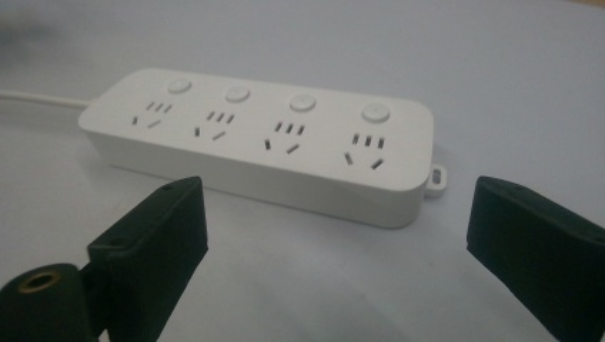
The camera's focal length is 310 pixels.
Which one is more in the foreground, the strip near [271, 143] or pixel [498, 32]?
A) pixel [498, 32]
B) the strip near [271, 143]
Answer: B
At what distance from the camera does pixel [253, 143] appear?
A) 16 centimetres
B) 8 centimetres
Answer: A
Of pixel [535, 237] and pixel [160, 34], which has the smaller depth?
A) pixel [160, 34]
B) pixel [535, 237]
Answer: B
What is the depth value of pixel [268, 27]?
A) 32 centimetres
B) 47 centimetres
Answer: A
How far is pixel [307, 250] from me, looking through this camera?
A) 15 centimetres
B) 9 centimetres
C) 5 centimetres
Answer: A
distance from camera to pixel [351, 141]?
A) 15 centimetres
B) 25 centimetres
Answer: A
